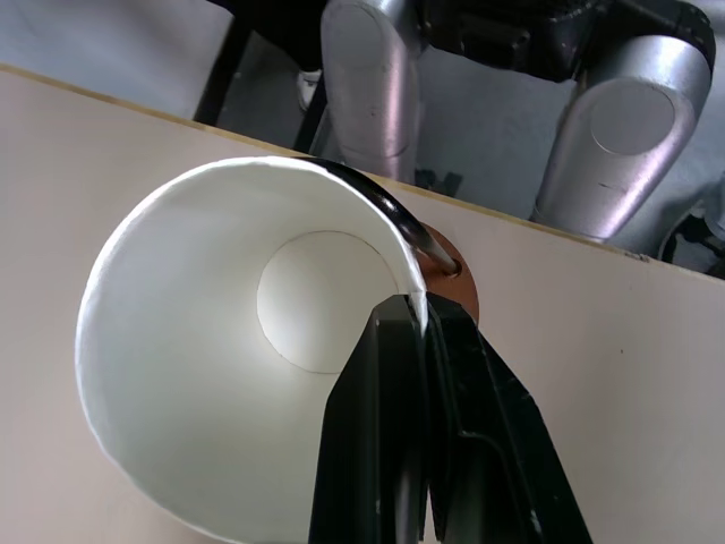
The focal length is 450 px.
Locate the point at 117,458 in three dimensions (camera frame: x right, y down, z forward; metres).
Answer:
(-0.048, 0.036, 0.087)

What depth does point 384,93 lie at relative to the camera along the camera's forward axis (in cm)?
37.7

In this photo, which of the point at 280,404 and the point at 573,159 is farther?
the point at 573,159

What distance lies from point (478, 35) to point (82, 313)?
312 millimetres

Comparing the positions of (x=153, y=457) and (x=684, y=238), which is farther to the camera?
(x=684, y=238)

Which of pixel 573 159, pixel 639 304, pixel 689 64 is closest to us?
pixel 639 304

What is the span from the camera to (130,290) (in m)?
0.097

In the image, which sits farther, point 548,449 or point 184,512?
point 184,512

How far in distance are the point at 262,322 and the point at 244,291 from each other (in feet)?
0.042

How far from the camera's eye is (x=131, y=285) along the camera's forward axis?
0.097 meters

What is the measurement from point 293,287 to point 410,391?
0.293ft

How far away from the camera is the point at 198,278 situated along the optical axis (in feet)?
0.405

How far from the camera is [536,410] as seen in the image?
6.3 centimetres

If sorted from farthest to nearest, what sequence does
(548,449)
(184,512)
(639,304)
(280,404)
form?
(639,304) → (280,404) → (184,512) → (548,449)

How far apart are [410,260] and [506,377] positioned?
0.030 m

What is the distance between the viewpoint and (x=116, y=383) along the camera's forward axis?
0.094 meters

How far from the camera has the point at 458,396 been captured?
6.3cm

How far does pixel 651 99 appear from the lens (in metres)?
0.288

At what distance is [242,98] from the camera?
0.995m

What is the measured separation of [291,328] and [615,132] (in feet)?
0.935

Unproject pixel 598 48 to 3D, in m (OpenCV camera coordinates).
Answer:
(0.162, -0.155, 0.302)

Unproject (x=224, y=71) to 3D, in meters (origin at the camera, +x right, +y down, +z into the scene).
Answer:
(-0.301, -0.443, 0.972)

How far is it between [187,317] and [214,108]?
976mm
